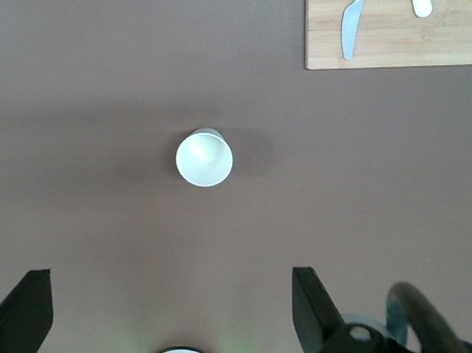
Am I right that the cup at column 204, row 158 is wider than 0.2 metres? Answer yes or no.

No.

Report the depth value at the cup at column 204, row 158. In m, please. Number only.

0.569

